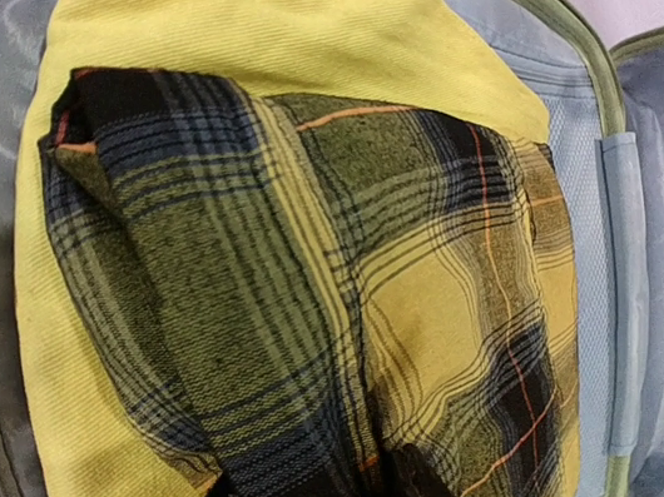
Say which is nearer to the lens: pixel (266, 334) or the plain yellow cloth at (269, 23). pixel (266, 334)
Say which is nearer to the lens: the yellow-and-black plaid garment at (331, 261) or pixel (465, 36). yellow-and-black plaid garment at (331, 261)
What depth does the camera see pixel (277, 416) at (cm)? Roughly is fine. 7
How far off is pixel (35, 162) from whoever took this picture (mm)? 93
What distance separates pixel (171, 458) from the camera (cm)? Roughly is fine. 10
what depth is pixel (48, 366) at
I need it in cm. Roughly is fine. 9
